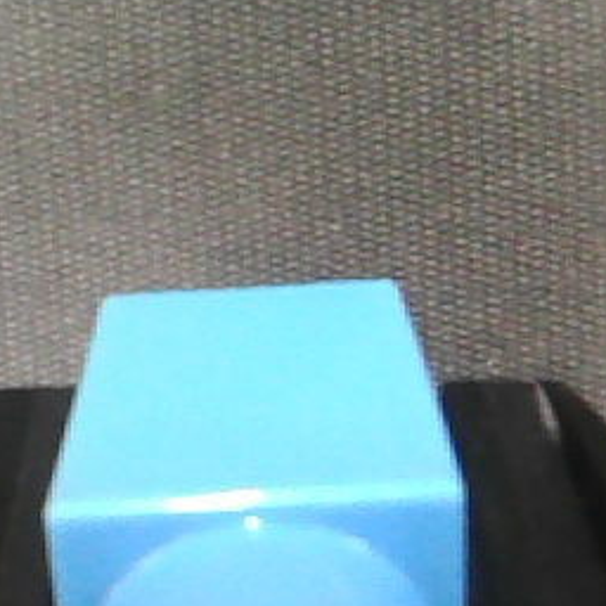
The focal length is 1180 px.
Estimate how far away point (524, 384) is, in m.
0.108
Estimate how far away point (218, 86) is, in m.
0.183
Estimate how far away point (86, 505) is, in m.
0.081
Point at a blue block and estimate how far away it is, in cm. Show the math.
Location: (254, 512)
Edges: (46, 521), (462, 521)
Size in the image = 462 − 46 = 416 px
True size ≈ 2.9 cm
Depth = focal length × true size ÷ size in the image = 1180 × 2.9 ÷ 416 = 8.2 cm
